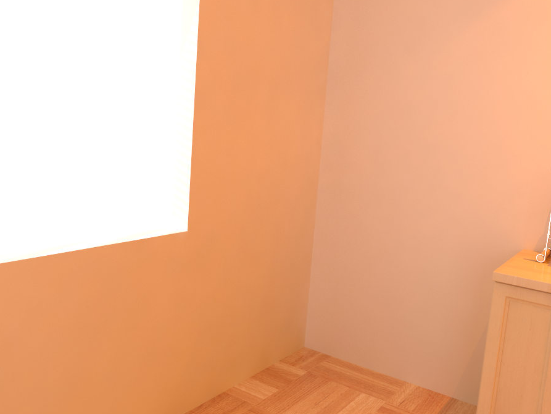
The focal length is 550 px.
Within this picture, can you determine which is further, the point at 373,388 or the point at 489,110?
the point at 373,388

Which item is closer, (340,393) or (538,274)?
(538,274)

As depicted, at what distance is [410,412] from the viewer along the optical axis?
9.23 feet

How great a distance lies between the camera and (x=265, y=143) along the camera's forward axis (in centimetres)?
285

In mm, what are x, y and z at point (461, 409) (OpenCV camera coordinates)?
(971, 1056, 2886)

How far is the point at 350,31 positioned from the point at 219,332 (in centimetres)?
184

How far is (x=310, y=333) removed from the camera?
3.50 metres

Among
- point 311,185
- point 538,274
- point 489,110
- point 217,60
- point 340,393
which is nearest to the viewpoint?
point 538,274

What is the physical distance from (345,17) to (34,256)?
2200 mm

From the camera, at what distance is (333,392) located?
117 inches

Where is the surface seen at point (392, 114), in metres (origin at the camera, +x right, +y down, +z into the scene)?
(0.65, -0.52, 3.06)

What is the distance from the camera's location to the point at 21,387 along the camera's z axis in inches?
74.3

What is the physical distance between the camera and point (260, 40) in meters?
2.69

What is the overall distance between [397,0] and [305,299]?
6.03 feet

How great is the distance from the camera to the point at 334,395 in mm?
2923

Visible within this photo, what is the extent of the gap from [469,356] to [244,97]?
1801mm

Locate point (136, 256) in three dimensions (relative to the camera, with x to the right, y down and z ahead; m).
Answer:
(-0.57, 0.20, 2.23)

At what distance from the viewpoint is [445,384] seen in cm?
302

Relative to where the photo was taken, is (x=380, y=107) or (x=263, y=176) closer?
(x=263, y=176)

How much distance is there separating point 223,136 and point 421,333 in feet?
5.15

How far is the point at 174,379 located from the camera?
253cm

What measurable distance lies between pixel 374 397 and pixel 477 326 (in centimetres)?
66

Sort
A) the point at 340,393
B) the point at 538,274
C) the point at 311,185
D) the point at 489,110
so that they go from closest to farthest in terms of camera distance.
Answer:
the point at 538,274
the point at 489,110
the point at 340,393
the point at 311,185
